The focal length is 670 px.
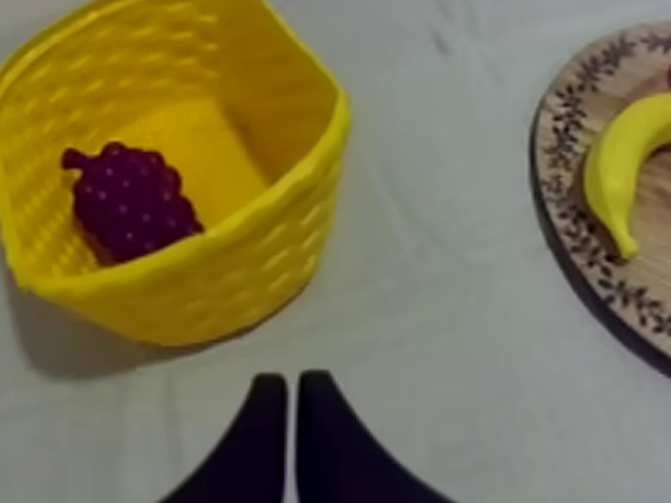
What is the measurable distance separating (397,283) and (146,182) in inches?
6.57

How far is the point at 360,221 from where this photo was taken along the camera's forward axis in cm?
42.6

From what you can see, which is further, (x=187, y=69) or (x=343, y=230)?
(x=187, y=69)

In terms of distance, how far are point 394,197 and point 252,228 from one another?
15.3 cm

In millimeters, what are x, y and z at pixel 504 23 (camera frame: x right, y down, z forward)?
(143, -189, 517)

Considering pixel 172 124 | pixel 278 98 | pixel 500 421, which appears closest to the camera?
pixel 500 421

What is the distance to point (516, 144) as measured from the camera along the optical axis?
1.463 ft

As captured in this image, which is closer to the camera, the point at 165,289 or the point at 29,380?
the point at 165,289

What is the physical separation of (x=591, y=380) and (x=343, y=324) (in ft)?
0.488

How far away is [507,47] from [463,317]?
0.795 ft

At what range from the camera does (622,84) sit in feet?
1.504

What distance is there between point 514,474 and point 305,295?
16.3 cm

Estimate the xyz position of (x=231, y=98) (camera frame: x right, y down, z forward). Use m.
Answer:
(-0.076, -0.114, 0.481)

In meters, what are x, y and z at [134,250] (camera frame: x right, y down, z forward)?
(-0.121, -0.001, 0.388)

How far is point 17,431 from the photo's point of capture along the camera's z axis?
0.370 metres

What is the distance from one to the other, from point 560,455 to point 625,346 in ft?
0.254

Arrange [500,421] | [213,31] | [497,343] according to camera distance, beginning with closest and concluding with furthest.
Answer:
[500,421], [497,343], [213,31]

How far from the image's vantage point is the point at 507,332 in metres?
0.372

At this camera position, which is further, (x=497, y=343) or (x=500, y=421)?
(x=497, y=343)

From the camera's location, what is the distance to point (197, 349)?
38.8 cm

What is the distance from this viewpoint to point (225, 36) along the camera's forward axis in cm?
44.7

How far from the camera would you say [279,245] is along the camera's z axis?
13.07 inches

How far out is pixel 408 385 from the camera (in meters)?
0.363
